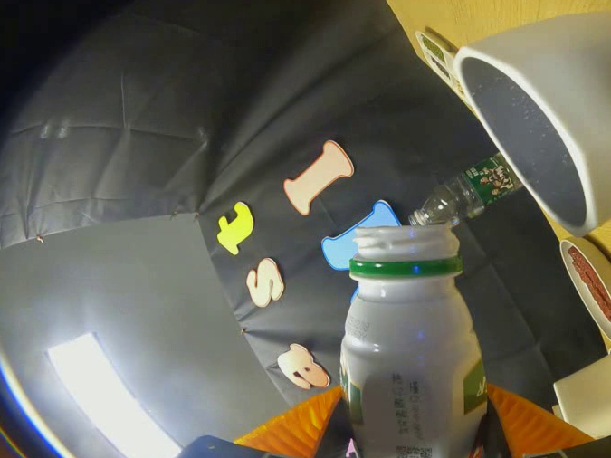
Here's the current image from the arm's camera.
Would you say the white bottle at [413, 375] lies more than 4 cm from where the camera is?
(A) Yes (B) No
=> A
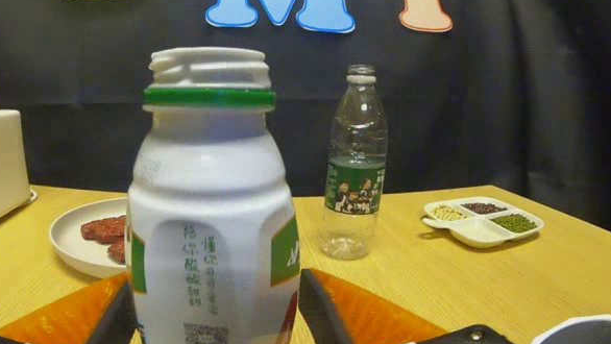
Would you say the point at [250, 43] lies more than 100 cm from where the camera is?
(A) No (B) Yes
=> A
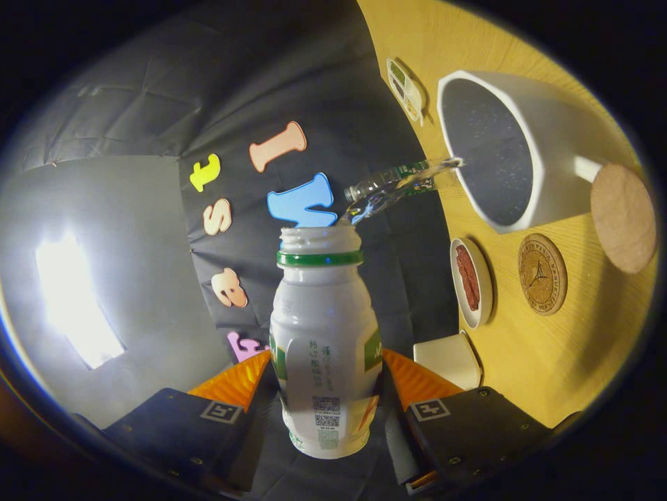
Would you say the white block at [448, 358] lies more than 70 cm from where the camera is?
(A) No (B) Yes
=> A
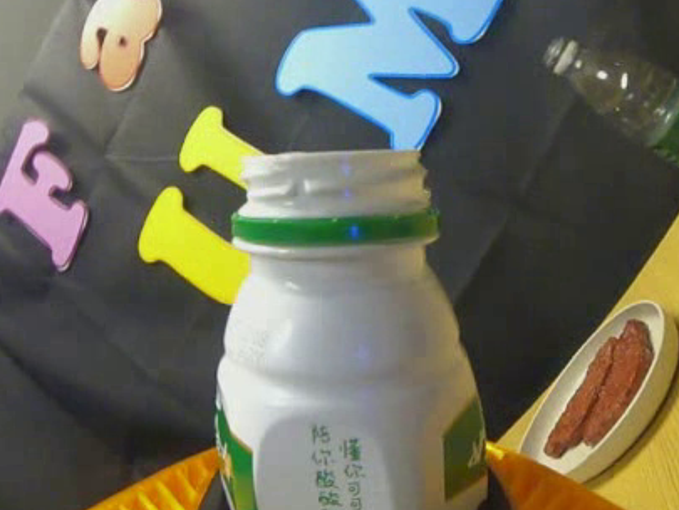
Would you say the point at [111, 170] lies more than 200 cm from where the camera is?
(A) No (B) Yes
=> A
